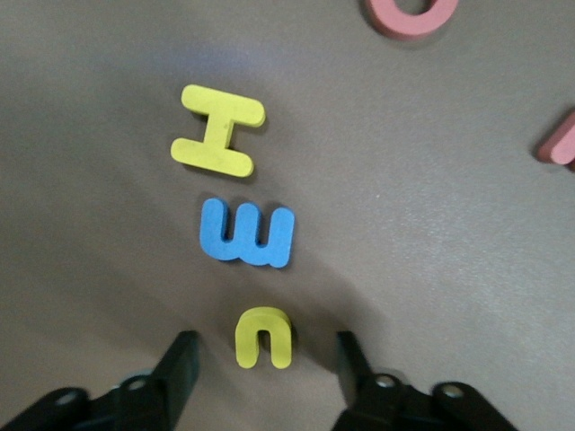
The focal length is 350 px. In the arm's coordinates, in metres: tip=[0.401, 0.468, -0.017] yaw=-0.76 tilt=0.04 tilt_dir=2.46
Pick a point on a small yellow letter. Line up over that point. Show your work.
Small yellow letter: at (263, 319)
Where the gripper would land: (266, 343)
Offset right in the image ≈ 0.001 m
Offset up in the image ≈ 0.020 m
Image right, in the arm's axes = (cos(yaw), sin(yaw)) = (cos(-0.76), sin(-0.76)) = (0.725, -0.689)
Image up, in the arm's axes = (-sin(yaw), cos(yaw)) = (0.689, 0.725)
Move = offset right · image right + offset up · image up = 0.001 · (0.725, -0.689) + 0.020 · (0.689, 0.725) = (0.015, 0.014) m
Goal = tip + move = (0.401, 0.468) + (0.015, 0.014) = (0.416, 0.482) m
Length of the move = √(0.015² + 0.014²) = 0.021 m
Lined up to begin with (within 0.02 m)? 0.021 ≥ 0.02, so no
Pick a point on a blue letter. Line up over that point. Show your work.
Blue letter: at (247, 233)
Where the gripper would land: (266, 343)
Offset right in the image ≈ -0.005 m
Offset up in the image ≈ 0.056 m
Image right, in the arm's axes = (cos(yaw), sin(yaw)) = (cos(-0.76), sin(-0.76)) = (0.725, -0.689)
Image up, in the arm's axes = (-sin(yaw), cos(yaw)) = (0.689, 0.725)
Move = offset right · image right + offset up · image up = -0.005 · (0.725, -0.689) + 0.056 · (0.689, 0.725) = (0.035, 0.044) m
Goal = tip + move = (0.401, 0.468) + (0.035, 0.044) = (0.436, 0.512) m
Length of the move = √(0.035² + 0.044²) = 0.056 m
Lined up to begin with (within 0.02 m)? 0.056 ≥ 0.02, so no
